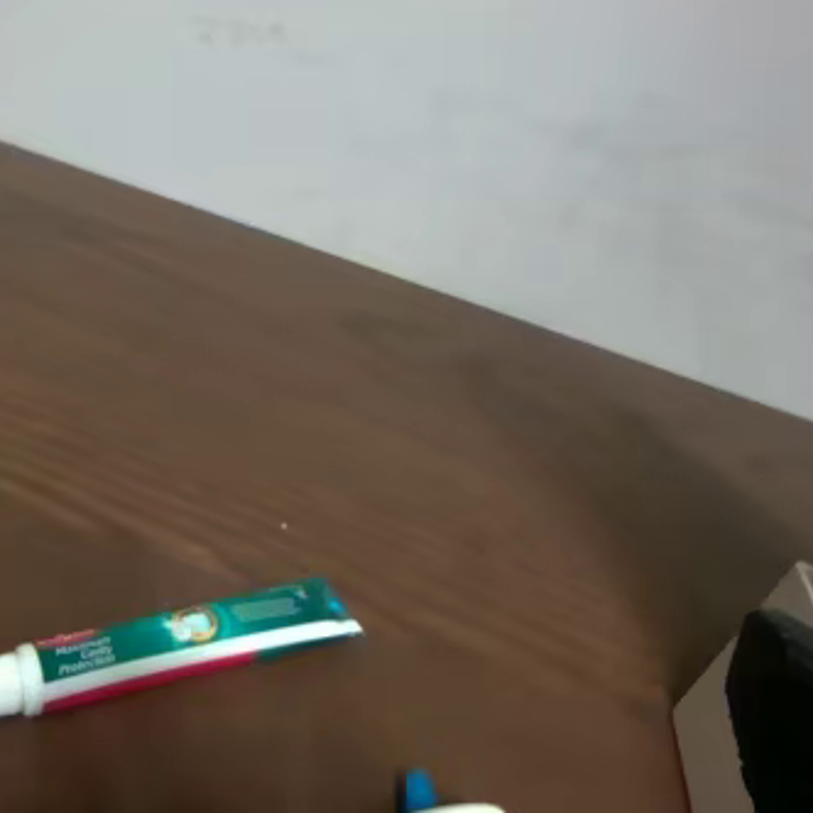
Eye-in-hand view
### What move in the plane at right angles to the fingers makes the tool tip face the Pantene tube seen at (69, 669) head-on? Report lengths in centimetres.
left by 8.2; down by 12.0

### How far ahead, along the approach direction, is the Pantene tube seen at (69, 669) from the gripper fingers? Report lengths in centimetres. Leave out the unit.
11.1

